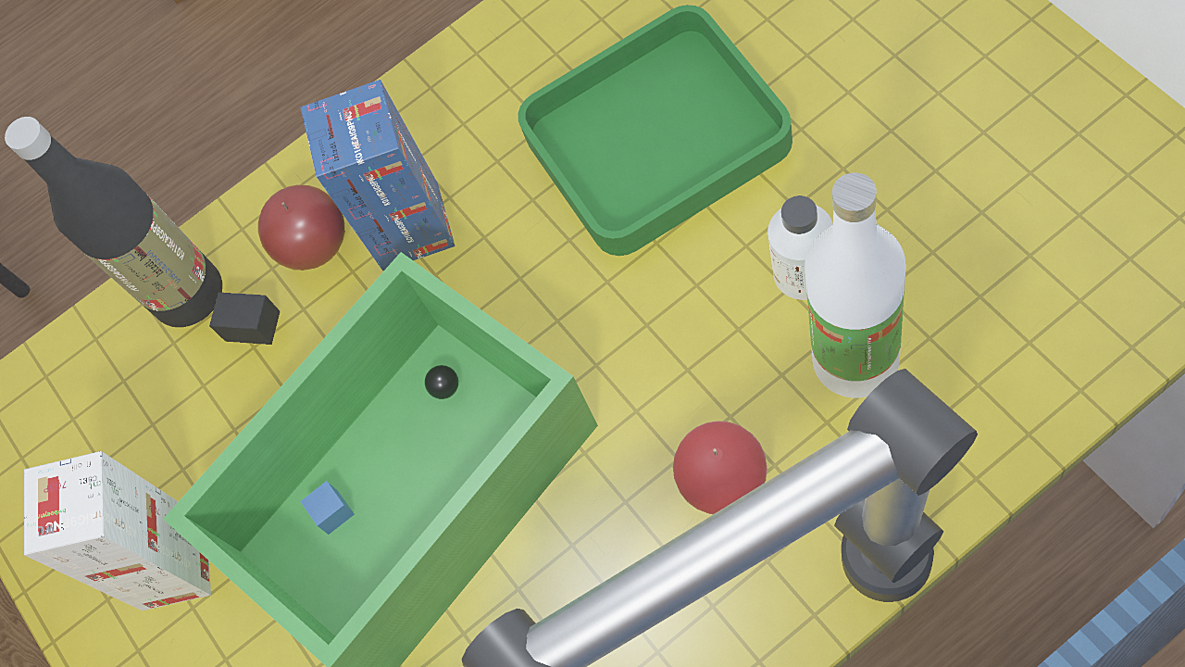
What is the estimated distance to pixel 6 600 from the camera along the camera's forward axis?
1.481 m

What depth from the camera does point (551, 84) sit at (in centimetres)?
136.8

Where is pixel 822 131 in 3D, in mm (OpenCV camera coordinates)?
(219, -193, 1337)

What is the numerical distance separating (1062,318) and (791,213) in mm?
262

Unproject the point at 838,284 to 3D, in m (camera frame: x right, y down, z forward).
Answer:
(0.183, -0.036, 1.045)

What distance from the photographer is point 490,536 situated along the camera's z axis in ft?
3.935

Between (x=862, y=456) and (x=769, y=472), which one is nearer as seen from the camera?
(x=862, y=456)

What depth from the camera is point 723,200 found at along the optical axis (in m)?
1.325

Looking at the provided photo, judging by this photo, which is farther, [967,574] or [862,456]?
[967,574]

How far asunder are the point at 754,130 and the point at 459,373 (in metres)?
0.366

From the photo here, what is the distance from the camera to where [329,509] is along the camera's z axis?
1235 mm

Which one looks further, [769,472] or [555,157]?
[555,157]

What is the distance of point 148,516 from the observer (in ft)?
3.824

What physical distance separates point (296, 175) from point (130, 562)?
1.485 ft

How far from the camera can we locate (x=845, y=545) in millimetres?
1140

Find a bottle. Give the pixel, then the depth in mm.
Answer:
(120, 229), 1211 mm

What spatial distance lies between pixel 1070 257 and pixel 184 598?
2.771 feet

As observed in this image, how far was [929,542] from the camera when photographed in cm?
105.9
